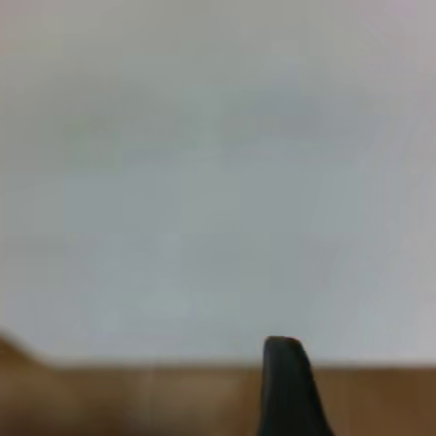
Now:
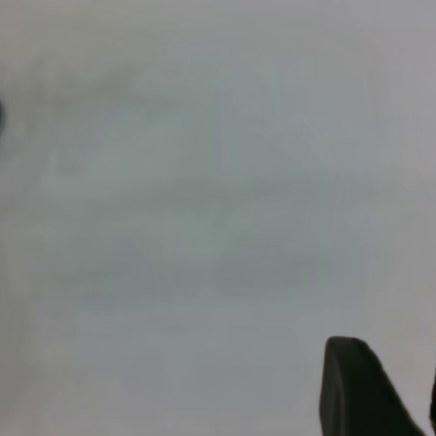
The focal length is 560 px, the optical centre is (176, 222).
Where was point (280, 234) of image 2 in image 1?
[300, 99]
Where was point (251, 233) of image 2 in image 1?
[268, 97]
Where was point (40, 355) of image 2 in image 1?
[34, 226]
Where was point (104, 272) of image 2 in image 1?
[102, 138]
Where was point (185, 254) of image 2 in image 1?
[192, 120]
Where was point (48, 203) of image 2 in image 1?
[35, 52]
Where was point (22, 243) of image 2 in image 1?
[8, 100]
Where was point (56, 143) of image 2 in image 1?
out of view
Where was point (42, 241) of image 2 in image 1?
[31, 98]
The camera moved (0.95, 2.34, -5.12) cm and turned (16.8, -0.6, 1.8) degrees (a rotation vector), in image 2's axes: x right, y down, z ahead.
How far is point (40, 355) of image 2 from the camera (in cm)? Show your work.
In image 1: (34, 226)
Lens distortion: small
Corrected for the turn = (34, 226) rotated by (-16.8, 0.6, -1.8) degrees = (36, 400)
Parallax in y = 400 − 355 = 45 px
Pixels from centre = 400 − 222 = 178 px
Depth = (focal length × move down − pixels from centre × move ahead) ÷ parallax = (560 × 2.34 − 178 × (-5.12)) ÷ 45 = (1310.4 − (-911.36)) ÷ 45 = 2221.76 ÷ 45 = 49.4 cm
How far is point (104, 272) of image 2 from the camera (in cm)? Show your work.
In image 1: (102, 138)
Lens distortion: small
Corrected for the turn = (102, 138) rotated by (-16.8, 0.6, -1.8) degrees = (108, 306)
Parallax in y = 306 − 272 = 34 px
Pixels from centre = 306 − 222 = 84 px
Depth = (focal length × move down − pixels from centre × move ahead) ÷ parallax = (560 × 2.34 − 84 × (-5.12)) ÷ 34 = (1310.4 − (-430.08)) ÷ 34 = 1740.48 ÷ 34 = 51.2 cm
